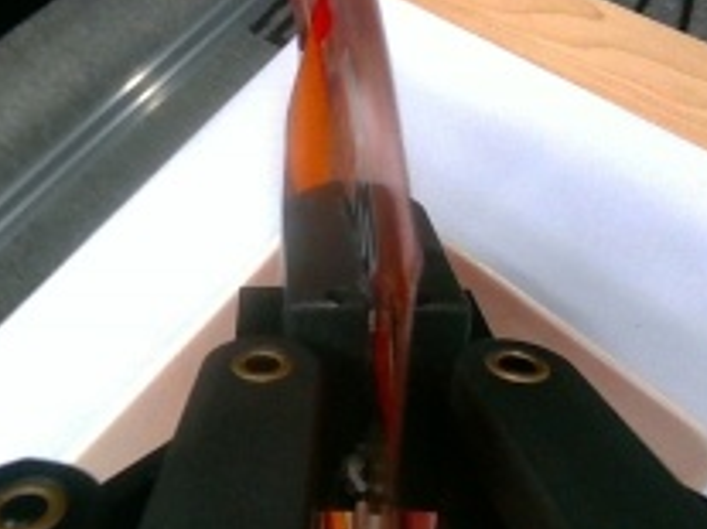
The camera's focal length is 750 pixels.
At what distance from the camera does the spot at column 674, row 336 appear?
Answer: 290 millimetres
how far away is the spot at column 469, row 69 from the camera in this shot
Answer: 352 millimetres
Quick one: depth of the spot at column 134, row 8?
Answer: 1294 millimetres
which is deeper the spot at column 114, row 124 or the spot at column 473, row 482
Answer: the spot at column 114, row 124
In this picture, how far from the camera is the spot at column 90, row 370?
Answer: 310 millimetres
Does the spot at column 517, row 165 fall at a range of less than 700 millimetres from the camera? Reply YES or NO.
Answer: YES
